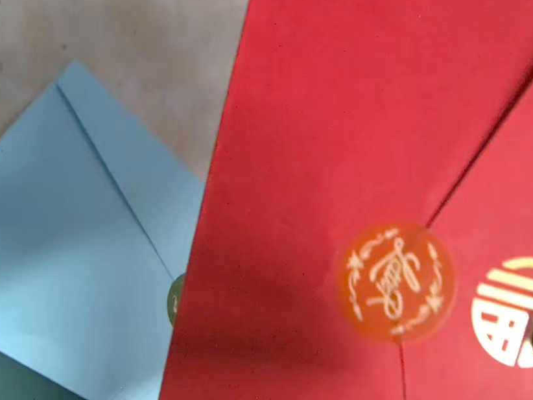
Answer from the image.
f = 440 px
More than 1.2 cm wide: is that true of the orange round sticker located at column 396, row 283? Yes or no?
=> Yes.
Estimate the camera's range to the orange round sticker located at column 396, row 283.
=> Roughly 11.5 cm.
